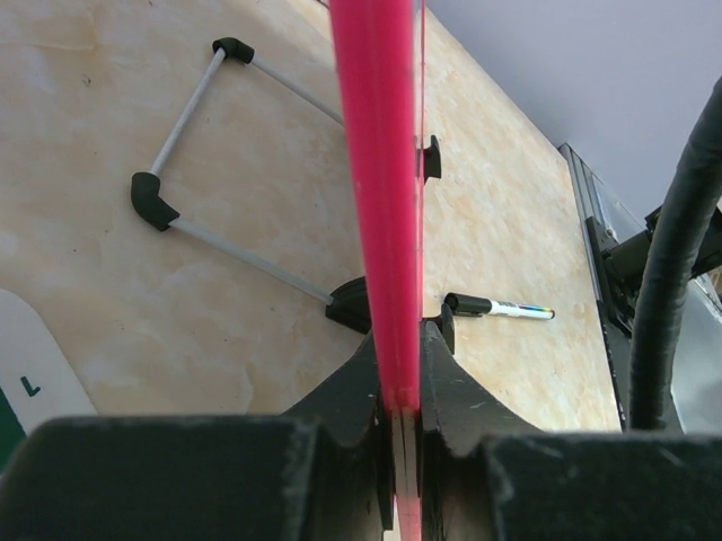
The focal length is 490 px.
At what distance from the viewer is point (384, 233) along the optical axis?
62mm

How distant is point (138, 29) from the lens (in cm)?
25.0

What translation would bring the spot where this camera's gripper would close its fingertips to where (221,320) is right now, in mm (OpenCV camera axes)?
(-67, 0, 48)

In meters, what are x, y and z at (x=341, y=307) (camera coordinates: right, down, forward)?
(-0.009, 0.017, 0.233)

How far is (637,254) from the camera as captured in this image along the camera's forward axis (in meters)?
0.54

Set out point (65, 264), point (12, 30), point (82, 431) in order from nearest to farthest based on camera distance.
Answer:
point (82, 431), point (65, 264), point (12, 30)

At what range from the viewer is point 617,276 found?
0.56 meters

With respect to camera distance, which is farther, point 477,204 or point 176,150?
point 477,204

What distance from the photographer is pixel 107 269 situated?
6.96 inches

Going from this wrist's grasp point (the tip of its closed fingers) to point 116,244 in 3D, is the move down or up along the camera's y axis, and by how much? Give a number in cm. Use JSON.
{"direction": "up", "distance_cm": 2.9}

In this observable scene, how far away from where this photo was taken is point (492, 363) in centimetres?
31.9

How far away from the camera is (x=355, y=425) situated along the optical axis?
7.7 centimetres

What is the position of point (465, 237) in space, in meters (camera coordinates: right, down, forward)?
(0.085, -0.027, 0.386)

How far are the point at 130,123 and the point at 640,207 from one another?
34.50 inches

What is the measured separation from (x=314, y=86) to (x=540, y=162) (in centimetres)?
43.0

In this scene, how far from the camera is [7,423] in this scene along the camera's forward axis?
5.35 inches

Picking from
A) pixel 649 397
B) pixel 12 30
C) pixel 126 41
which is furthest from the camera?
pixel 126 41

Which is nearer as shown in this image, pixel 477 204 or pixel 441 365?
pixel 441 365

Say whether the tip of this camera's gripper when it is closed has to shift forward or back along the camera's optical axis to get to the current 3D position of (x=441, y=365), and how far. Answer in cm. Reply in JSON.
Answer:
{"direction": "back", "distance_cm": 4.0}

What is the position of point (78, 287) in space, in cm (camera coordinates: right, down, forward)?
(-9.2, 0.6, 16.7)

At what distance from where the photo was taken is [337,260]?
261mm

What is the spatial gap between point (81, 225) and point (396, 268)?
153mm

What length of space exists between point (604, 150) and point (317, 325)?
750 mm

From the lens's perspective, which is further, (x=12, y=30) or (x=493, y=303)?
(x=493, y=303)

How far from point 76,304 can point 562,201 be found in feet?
1.98

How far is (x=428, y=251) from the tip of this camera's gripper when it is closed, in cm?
19.4

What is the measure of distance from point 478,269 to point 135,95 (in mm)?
255
